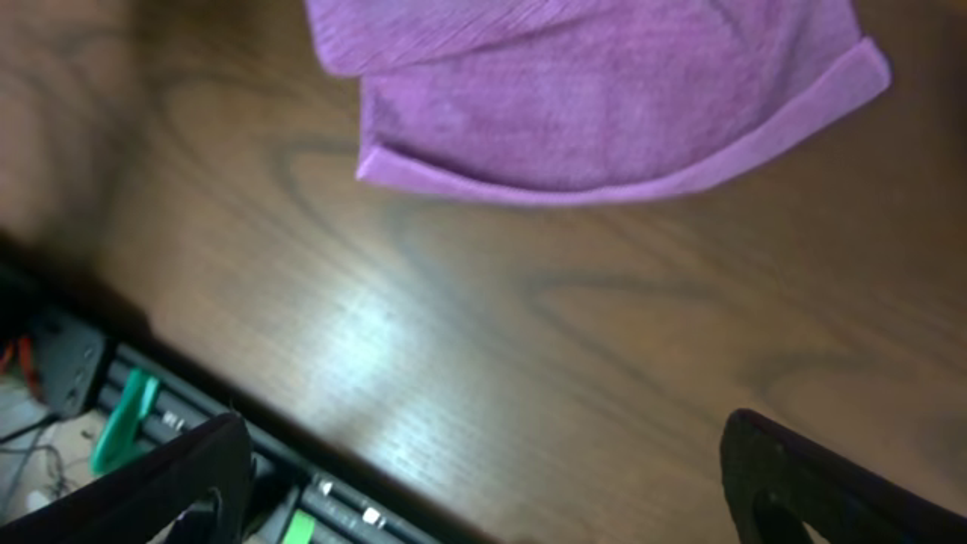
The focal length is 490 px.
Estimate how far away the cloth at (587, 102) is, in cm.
27.6
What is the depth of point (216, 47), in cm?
34.0
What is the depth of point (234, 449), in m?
0.089
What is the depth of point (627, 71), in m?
0.281
